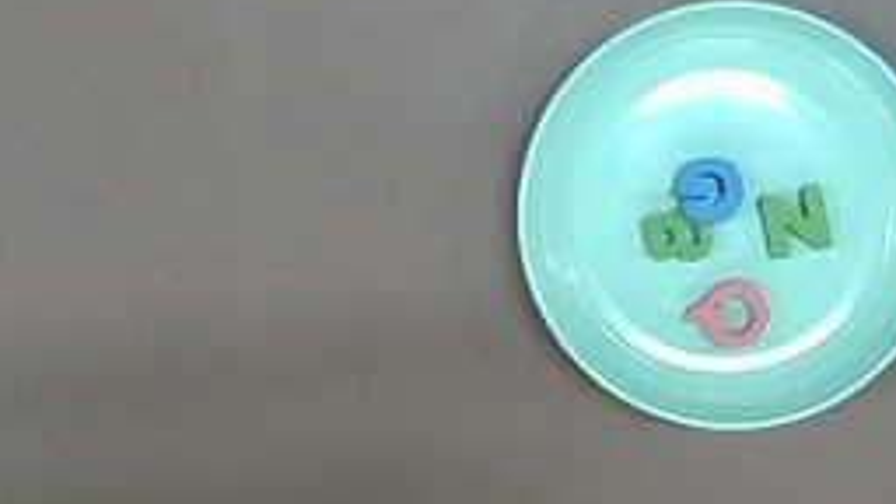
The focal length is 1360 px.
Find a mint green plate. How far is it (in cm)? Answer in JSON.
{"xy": [736, 190], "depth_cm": 64.2}
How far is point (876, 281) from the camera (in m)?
0.638
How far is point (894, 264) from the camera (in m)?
0.635
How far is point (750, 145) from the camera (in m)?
0.644
